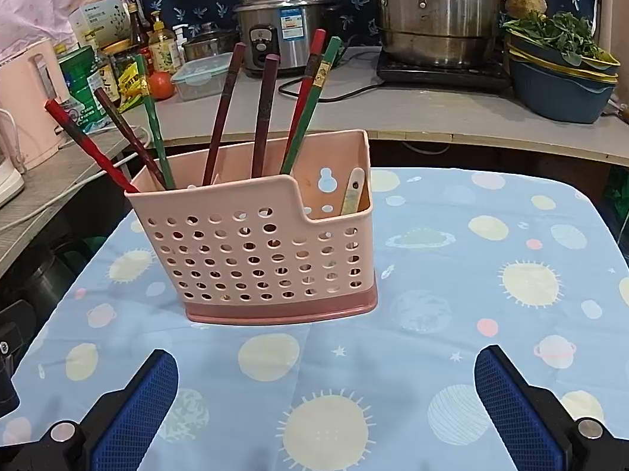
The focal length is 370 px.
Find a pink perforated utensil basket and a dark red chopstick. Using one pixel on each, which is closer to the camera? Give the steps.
Pink perforated utensil basket: pixel (247, 250), depth ≈ 27.5 cm
Dark red chopstick: pixel (56, 110), depth ≈ 17.8 cm
Compare the depths: 17.8 < 27.5
Answer: dark red chopstick
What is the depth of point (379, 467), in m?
0.221
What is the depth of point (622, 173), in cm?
62.1
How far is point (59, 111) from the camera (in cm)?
18.1
